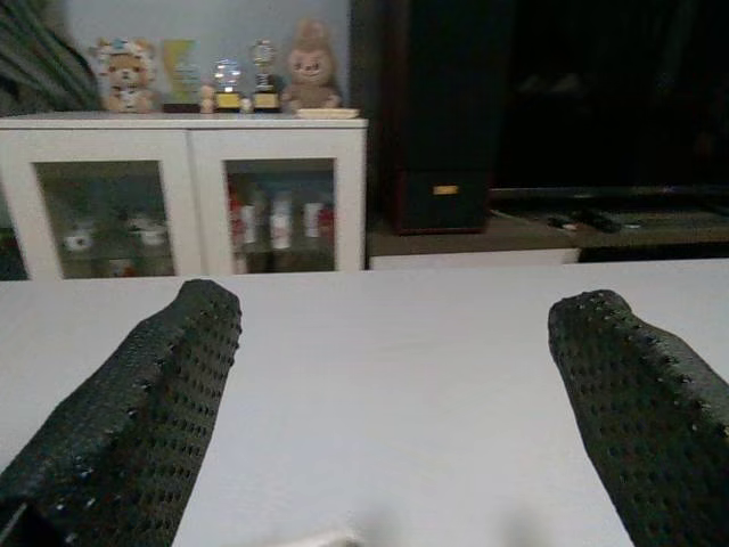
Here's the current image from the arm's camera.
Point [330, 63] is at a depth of 1190 mm.
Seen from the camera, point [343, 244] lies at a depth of 1060 mm.
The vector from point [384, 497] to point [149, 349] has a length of 236 mm.
